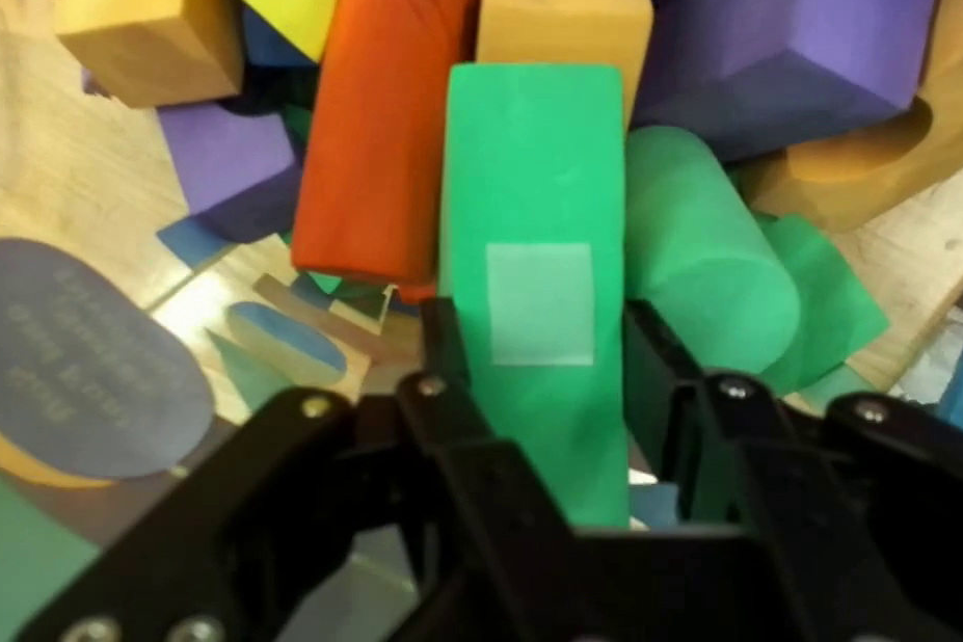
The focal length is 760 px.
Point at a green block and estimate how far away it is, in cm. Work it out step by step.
Location: (537, 176)
Edges: (438, 298), (623, 295)
Span in the image = √((623 − 438)² + (298 − 295)²) = 185 px
True span ≈ 3.9 cm
Depth = focal length × true span / span in the image = 760 × 3.9 / 185 = 16.0 cm
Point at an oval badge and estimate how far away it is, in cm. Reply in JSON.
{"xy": [81, 362], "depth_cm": 16.1}
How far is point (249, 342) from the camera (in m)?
0.212
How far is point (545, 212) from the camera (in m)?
0.162
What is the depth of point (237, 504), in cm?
9.5
